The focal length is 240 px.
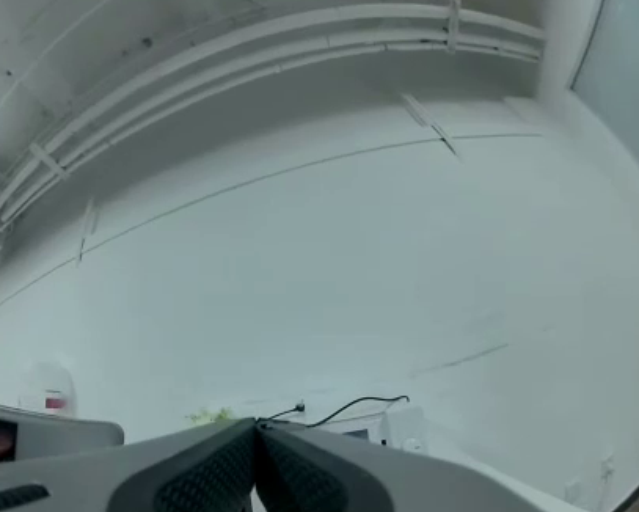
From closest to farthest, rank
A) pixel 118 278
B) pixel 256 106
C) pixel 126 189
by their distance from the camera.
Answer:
pixel 118 278 < pixel 126 189 < pixel 256 106

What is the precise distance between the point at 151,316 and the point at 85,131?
5.011ft

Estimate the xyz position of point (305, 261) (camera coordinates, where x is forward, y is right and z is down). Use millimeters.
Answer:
(1056, -61, 23)

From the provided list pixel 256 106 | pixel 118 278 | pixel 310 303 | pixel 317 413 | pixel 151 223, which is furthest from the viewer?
pixel 256 106

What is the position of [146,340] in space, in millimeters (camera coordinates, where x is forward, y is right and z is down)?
(903, -836, 395)

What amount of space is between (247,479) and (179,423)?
1.023m

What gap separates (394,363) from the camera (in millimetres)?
828

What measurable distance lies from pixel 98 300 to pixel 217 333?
931mm

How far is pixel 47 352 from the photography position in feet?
2.830

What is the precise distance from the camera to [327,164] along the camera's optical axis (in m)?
1.357

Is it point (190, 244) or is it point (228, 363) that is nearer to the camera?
point (228, 363)

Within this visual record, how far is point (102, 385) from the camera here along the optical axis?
779 mm

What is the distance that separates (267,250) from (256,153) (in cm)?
76.4

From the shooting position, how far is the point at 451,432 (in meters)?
0.692

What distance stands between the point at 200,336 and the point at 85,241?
4.745ft

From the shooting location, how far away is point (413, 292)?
0.960 meters

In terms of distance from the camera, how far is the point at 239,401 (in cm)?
76.9

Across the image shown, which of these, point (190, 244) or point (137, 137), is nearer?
point (190, 244)

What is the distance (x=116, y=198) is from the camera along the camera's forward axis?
4.868ft

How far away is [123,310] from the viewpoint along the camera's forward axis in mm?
992

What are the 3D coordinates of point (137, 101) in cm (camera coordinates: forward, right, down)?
(119.5, -112.1, -112.1)

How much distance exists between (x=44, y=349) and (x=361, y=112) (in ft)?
9.355

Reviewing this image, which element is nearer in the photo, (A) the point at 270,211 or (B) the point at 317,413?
(B) the point at 317,413
